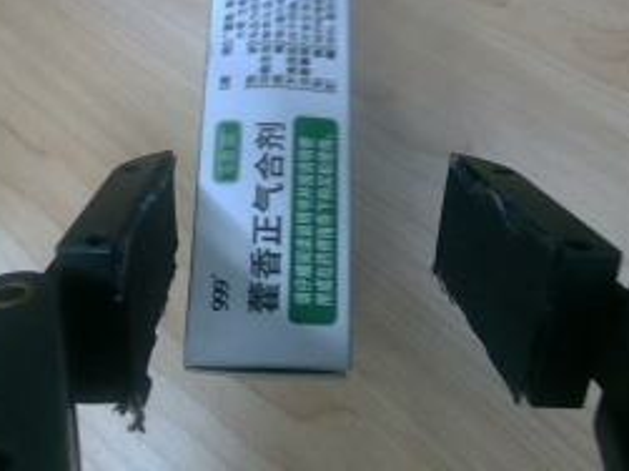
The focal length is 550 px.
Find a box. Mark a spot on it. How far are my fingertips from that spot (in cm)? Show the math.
Where the fingertips would meet: at (297, 201), depth ≈ 11.2 cm
Box: at (269, 326), depth ≈ 9.1 cm
Forward = object depth - fingertip depth = 9.1 - 11.2 = -2.1 cm
Right of the fingertips ≈ -0.6 cm
Down from the fingertips ≈ 2.0 cm
Distance = sqrt(forward^2 + right^2 + down^2) = sqrt((-2.1)^2 + (-0.6)^2 + 2.0^2) = 3.0 cm
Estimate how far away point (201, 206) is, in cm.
9.7
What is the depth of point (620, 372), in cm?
6.7
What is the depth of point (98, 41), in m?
0.209
